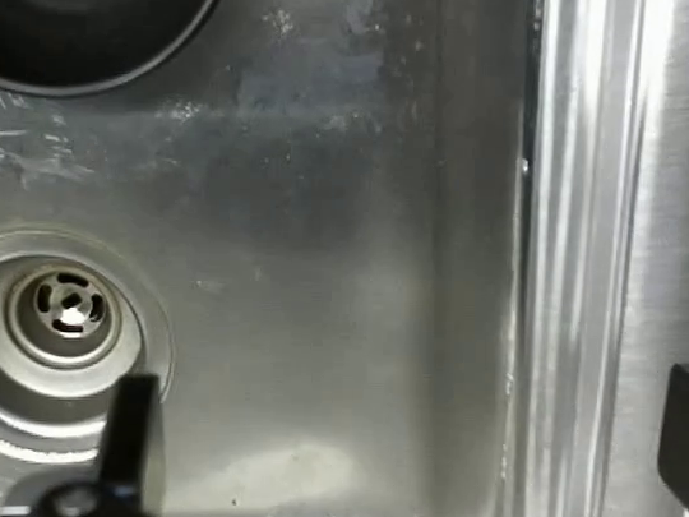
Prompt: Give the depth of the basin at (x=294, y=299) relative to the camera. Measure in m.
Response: 0.373 m.

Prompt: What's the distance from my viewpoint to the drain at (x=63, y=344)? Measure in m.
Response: 0.382 m.

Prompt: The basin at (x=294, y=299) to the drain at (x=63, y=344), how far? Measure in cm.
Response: 10.0 cm.

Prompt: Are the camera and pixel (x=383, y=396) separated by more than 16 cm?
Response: Yes.

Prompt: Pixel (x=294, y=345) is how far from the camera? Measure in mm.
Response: 379 mm.

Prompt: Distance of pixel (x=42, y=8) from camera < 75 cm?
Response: Yes.

